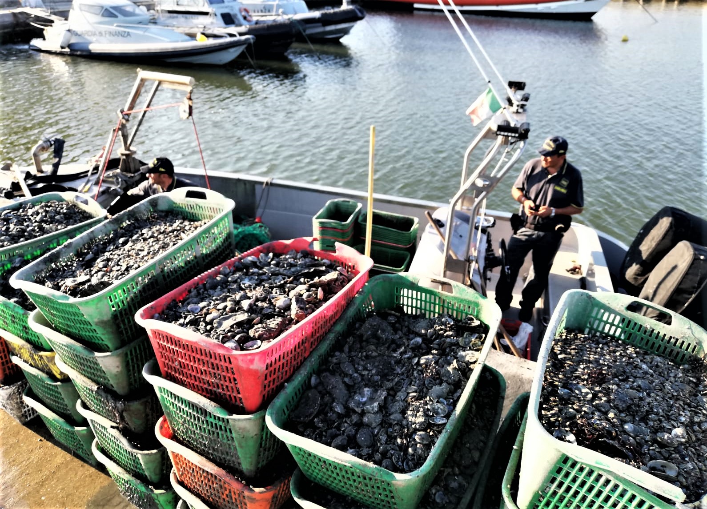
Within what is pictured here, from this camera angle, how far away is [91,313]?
2232 mm

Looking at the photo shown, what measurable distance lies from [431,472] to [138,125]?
492 cm

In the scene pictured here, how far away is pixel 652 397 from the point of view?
6.18 feet

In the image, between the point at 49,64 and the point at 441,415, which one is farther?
the point at 49,64

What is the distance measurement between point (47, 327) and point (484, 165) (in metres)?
2.76

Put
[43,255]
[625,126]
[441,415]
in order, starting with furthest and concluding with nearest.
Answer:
[625,126] → [43,255] → [441,415]

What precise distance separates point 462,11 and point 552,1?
545 cm

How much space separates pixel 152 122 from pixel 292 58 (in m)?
8.67

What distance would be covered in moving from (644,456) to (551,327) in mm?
584

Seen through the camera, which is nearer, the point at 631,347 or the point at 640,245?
the point at 631,347

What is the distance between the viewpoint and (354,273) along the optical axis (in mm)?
2617

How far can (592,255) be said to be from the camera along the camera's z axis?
14.0ft

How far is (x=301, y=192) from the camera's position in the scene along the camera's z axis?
5.35m

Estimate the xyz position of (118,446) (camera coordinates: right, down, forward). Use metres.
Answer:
(-1.38, 1.12, 2.69)

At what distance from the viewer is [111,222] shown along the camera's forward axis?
3.07m

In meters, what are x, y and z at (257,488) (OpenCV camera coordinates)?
(-0.43, 1.05, 2.05)

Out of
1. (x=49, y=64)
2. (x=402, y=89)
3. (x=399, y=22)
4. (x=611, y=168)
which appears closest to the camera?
(x=611, y=168)

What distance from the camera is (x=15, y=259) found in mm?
2857

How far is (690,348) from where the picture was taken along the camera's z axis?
2.10 m

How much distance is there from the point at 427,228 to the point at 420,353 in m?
1.92

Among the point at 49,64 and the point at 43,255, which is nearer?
the point at 43,255

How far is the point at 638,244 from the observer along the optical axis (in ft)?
13.1

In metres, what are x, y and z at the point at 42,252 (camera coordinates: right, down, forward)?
(-2.02, -0.01, 2.97)
